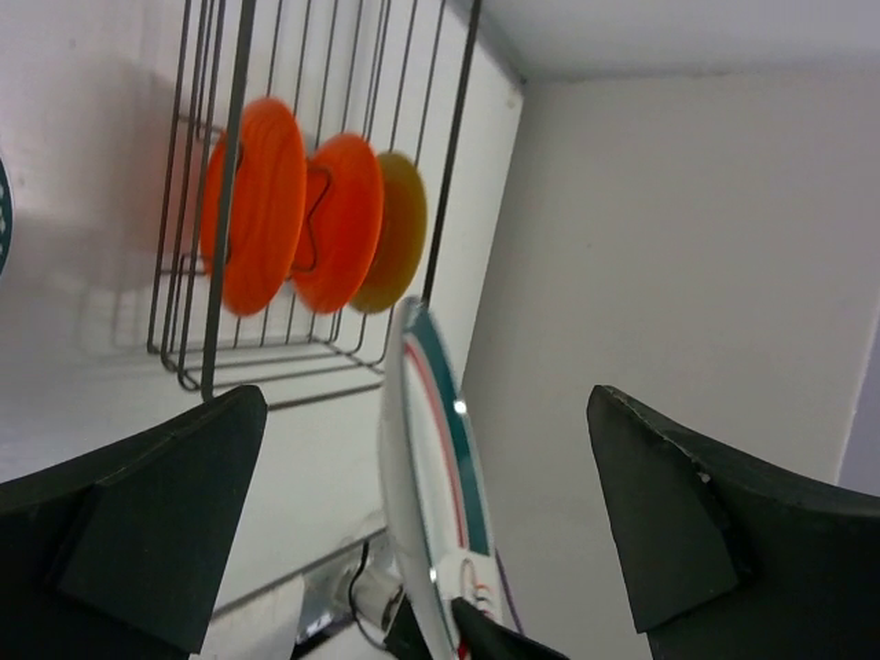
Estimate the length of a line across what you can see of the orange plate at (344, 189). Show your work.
Actual span ≈ 13.8 cm
Edge pixels: (325, 312), (354, 135)
Apparent span = √((354 - 325)² + (312 - 135)²) = 179 px
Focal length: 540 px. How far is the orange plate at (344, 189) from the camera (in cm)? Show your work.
Distance from the camera = focal length · actual span / apparent span = 540 · 13.8 / 179 = 41.6 cm
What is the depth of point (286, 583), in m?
0.605
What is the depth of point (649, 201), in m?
0.840
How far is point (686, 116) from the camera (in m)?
0.810
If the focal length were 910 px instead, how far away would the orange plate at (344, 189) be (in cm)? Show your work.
Distance from the camera = focal length · actual span / apparent span = 910 · 13.8 / 179 = 70.2 cm
